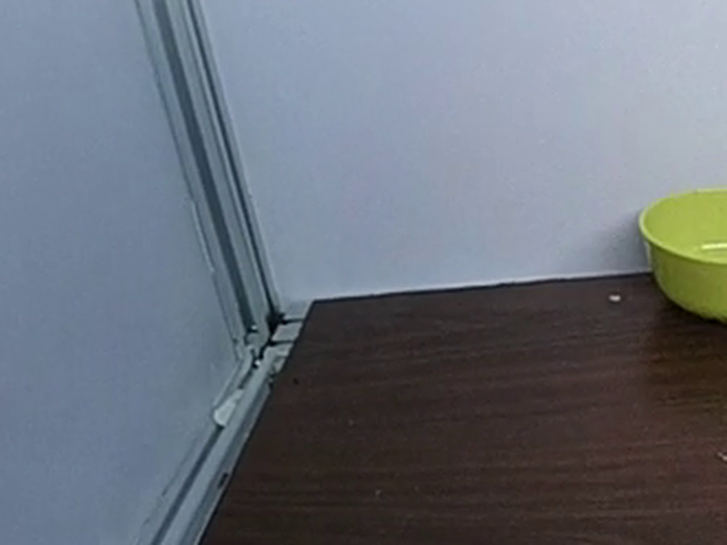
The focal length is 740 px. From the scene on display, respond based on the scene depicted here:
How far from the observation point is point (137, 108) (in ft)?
1.40

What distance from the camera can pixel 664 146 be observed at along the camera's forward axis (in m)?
0.44

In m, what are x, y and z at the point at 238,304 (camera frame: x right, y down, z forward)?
(-0.090, 0.023, 0.525)

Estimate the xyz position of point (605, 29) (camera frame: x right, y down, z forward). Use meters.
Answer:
(0.147, -0.148, 0.418)

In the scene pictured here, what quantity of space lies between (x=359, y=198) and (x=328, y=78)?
0.08m

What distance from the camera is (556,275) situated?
0.49m

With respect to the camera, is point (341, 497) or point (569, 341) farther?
point (569, 341)

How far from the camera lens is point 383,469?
13.11 inches

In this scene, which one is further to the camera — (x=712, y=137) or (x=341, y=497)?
(x=712, y=137)

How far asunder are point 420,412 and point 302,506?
0.08 metres

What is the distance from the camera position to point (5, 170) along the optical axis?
1.011ft

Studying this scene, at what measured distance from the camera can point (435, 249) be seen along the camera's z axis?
500 mm

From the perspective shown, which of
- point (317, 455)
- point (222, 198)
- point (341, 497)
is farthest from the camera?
point (222, 198)

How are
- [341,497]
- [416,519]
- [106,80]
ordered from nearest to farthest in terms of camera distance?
[416,519]
[341,497]
[106,80]

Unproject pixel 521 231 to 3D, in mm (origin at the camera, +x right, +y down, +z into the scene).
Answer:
(105, -27, 483)

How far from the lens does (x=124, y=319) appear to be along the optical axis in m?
0.39

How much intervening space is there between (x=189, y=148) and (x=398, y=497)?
10.98 inches

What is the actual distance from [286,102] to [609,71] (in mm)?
208

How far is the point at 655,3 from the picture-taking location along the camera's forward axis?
40.5cm

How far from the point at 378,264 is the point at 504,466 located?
0.724 ft

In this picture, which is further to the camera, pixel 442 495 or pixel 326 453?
pixel 326 453

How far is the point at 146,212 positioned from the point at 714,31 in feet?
1.19

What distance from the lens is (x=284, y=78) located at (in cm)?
47.1
